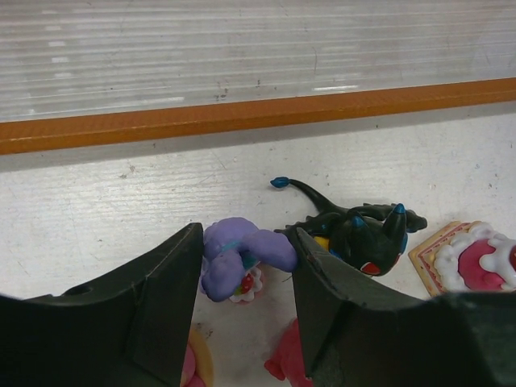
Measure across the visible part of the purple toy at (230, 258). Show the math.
True size ≈ 3.4 cm
Edges: (202, 274), (278, 233)
Size in the image = sqrt((278 - 202)^2 + (274 - 233)^2) = 86 px
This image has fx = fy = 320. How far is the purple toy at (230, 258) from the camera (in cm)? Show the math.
Distance from the camera = focal length * true size / size in the image = 320 * 3.4 / 86 = 12.7 cm
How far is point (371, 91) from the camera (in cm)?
21.0
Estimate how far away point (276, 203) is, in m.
0.207
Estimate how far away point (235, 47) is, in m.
0.214
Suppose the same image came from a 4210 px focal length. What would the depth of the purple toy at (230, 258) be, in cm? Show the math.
Distance from the camera = focal length * true size / size in the image = 4210 * 3.4 / 86 = 166.4 cm
